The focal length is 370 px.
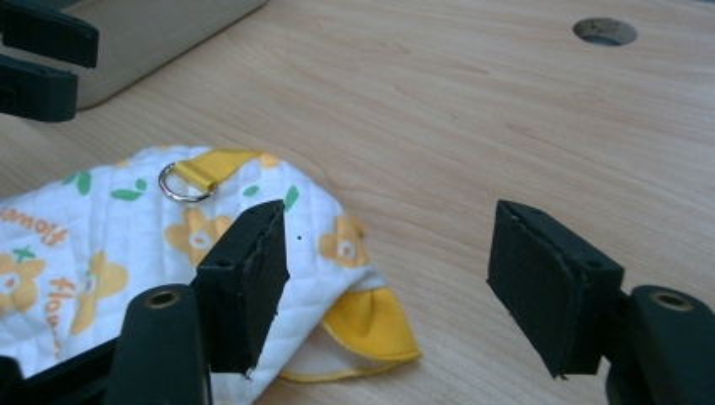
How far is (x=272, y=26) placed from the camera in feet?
1.24

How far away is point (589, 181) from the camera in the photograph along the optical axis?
0.22 m

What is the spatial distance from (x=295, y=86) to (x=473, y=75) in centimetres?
14.4

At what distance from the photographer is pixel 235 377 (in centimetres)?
12.4

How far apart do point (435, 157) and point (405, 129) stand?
0.114 feet

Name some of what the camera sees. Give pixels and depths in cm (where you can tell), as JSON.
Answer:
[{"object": "metal ring", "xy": [179, 183]}, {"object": "cloth", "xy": [108, 245], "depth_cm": 13.7}]

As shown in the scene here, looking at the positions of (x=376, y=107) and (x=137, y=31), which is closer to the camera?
(x=376, y=107)

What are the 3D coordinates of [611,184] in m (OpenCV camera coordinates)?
(0.150, -0.010, 0.214)

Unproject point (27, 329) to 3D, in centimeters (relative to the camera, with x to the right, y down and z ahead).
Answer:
(-12.7, 4.9, 14.1)

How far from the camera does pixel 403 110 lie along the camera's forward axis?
0.896 ft

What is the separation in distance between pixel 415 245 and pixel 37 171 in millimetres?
277

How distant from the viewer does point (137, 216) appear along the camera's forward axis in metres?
0.15

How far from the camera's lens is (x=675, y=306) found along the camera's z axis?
0.06 meters

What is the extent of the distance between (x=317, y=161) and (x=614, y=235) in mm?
178

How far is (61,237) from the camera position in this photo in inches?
6.00

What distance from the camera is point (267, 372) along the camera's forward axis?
5.54 inches

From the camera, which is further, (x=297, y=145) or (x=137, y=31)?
(x=137, y=31)

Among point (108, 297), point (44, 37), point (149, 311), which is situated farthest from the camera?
point (44, 37)
